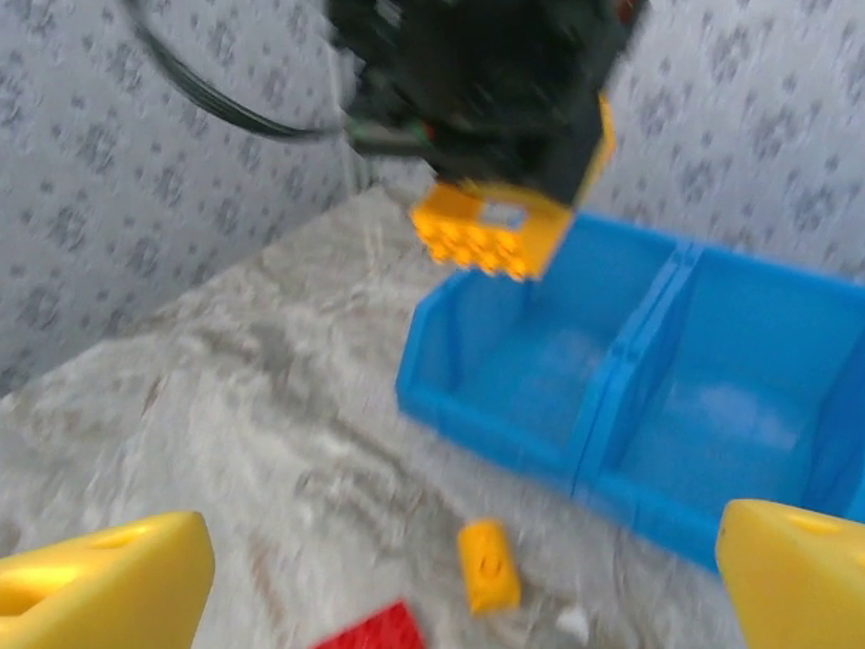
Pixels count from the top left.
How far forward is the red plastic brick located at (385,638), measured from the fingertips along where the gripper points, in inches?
5.7
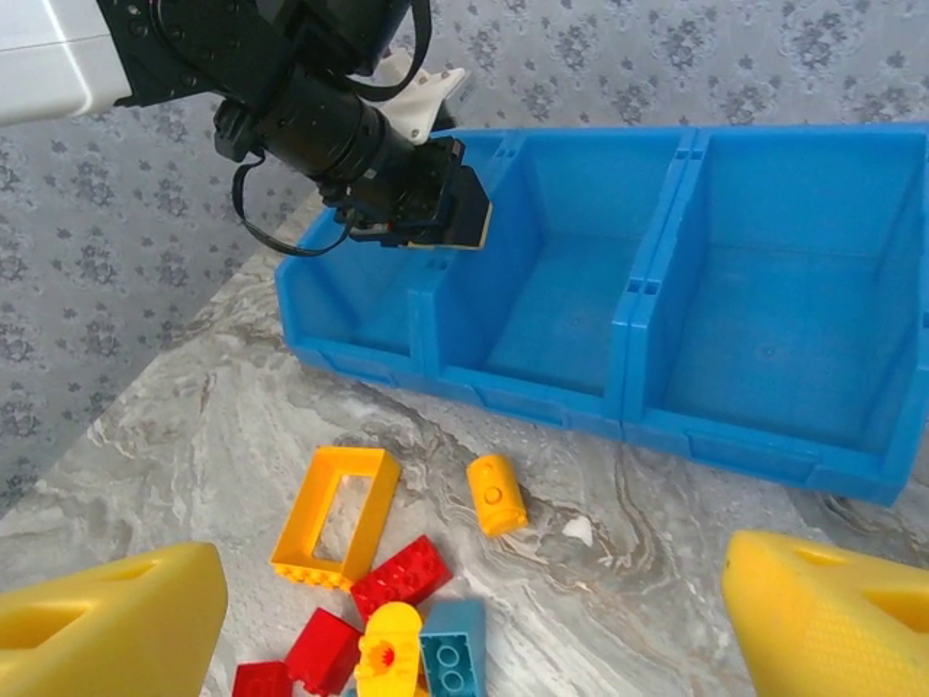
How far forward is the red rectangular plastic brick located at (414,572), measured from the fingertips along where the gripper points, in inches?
8.4
